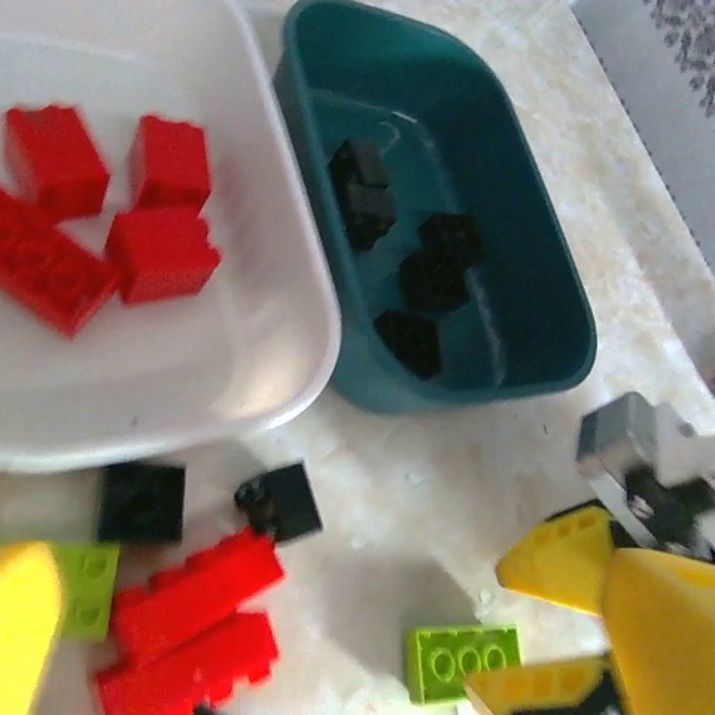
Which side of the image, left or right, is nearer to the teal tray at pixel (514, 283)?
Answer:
right
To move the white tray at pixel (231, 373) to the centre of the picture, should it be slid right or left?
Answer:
right
